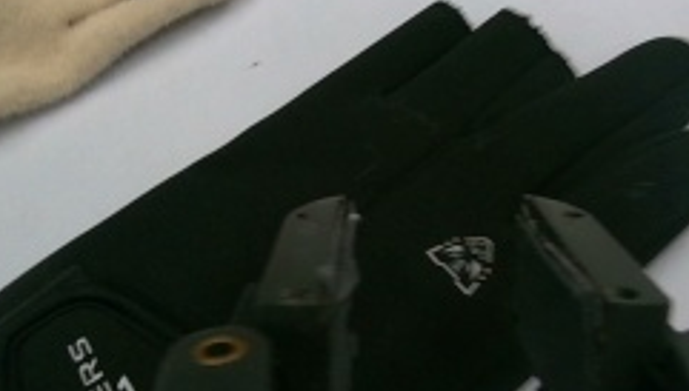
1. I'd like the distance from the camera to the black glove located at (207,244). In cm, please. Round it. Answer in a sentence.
The estimated depth of the black glove located at (207,244) from the camera is 16 centimeters.
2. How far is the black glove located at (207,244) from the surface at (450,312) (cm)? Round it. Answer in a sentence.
The distance from the black glove located at (207,244) to the surface at (450,312) is 7 centimeters.
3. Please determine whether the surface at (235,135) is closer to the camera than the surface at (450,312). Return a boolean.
False
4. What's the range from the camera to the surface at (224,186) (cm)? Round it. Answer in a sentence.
In this image, the depth of the surface at (224,186) is roughly 17 centimeters.
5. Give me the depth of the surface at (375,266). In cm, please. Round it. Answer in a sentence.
Measured from the camera, the surface at (375,266) is 14 centimeters away.
